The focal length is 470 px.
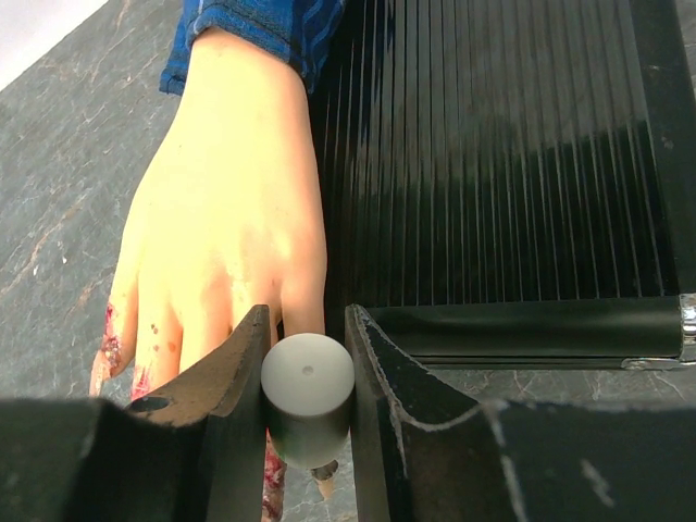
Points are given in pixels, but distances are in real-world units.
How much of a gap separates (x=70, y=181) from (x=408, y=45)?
1.276 feet

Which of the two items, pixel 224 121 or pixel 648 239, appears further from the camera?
pixel 224 121

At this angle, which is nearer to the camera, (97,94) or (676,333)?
(676,333)

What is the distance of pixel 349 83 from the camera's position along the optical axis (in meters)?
0.198

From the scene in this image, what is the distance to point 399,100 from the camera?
18.5cm

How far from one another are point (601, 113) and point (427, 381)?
112 millimetres

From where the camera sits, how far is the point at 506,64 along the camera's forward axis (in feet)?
0.562

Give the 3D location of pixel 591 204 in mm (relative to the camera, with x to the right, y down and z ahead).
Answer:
(71, -17, 143)

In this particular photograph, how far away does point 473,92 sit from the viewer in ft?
0.568

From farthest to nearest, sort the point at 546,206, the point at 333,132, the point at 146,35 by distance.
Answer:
1. the point at 146,35
2. the point at 333,132
3. the point at 546,206

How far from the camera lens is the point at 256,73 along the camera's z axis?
164mm

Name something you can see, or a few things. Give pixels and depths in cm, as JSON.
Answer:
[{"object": "grey brush cap", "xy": [307, 383], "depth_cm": 10.7}]

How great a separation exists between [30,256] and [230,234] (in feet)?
1.288

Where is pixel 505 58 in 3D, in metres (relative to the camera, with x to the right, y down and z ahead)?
(0.056, -0.073, 0.172)

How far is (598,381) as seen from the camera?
188 millimetres

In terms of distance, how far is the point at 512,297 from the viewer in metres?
0.146

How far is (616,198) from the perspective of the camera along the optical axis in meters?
0.141

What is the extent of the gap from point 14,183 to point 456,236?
0.544 m
